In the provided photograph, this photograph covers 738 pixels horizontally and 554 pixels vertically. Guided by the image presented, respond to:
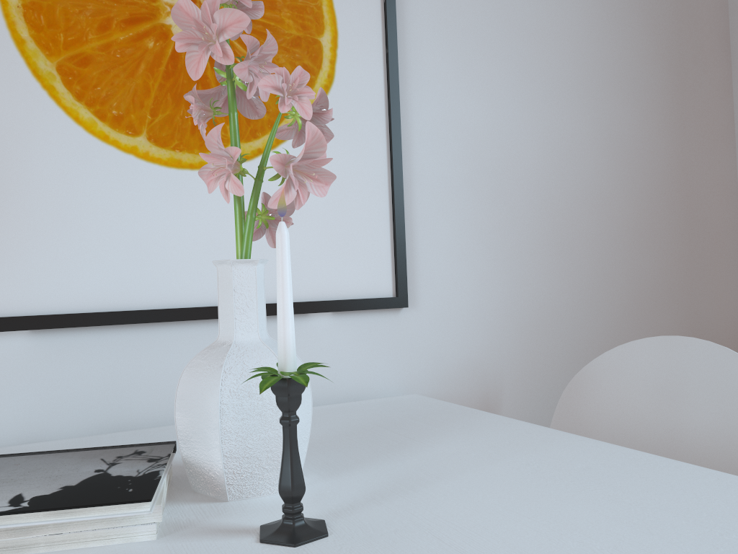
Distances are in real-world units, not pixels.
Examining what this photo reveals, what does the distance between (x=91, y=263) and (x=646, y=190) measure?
1260mm

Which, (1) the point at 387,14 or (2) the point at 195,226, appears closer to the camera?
(2) the point at 195,226

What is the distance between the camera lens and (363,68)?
3.94 feet

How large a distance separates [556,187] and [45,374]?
3.53ft

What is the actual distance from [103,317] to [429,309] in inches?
23.8

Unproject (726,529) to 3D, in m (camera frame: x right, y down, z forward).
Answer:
(0.30, 0.21, 0.51)

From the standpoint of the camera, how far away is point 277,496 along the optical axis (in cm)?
64

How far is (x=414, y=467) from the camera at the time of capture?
0.72 metres

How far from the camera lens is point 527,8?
1399mm

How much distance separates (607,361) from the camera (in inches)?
46.9

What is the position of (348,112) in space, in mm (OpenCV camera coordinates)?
(-3, -290, 1183)

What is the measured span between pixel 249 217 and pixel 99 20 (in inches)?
21.2

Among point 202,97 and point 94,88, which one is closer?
point 202,97

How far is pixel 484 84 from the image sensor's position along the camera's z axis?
134 centimetres

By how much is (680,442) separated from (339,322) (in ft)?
1.98

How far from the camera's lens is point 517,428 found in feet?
2.91

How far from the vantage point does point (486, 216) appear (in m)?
1.33

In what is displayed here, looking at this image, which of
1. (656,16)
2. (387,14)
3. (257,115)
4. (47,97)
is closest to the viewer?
(257,115)

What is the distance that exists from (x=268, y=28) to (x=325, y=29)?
0.11 m

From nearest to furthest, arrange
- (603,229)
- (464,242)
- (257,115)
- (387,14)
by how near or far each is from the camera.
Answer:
1. (257,115)
2. (387,14)
3. (464,242)
4. (603,229)

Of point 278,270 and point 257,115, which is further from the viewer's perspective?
point 257,115

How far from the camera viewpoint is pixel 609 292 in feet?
4.84

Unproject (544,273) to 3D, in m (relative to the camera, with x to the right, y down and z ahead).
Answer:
(0.42, 0.01, 1.39)
